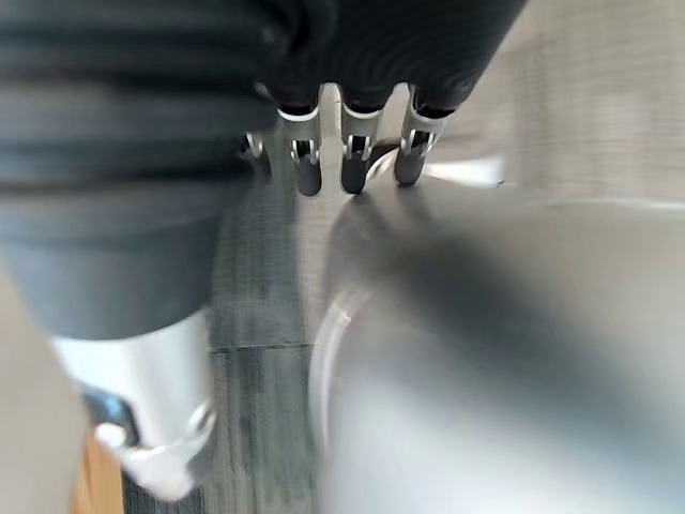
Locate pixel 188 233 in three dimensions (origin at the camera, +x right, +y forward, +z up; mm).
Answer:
(-25, 57, 6)

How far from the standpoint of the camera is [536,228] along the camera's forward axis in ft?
0.31

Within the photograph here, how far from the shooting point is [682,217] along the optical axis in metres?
0.09

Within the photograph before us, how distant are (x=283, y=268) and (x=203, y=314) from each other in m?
0.44

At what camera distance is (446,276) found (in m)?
0.08

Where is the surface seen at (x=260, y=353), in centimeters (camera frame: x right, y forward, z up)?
(-11.7, 52.2, -13.6)

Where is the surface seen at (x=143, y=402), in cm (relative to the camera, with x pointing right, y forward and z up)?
(-4.0, 6.9, -2.8)

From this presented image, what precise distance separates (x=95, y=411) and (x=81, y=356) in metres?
0.02

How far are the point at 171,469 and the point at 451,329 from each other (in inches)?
3.00

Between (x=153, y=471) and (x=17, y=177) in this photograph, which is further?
(x=153, y=471)

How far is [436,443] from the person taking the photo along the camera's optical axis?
0.198 ft

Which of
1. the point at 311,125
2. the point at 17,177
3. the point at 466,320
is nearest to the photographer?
the point at 17,177

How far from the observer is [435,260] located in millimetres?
91

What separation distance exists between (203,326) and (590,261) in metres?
0.09

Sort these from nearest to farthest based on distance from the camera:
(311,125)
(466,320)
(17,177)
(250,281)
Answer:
(17,177), (466,320), (311,125), (250,281)

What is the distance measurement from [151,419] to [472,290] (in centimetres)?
7.9

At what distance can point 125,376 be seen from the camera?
64 mm

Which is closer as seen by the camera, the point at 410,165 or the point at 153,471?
the point at 153,471

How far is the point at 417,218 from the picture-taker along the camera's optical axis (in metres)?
0.12

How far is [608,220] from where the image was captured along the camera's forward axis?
0.293 feet

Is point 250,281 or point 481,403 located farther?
point 250,281

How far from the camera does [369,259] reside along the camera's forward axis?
0.10m
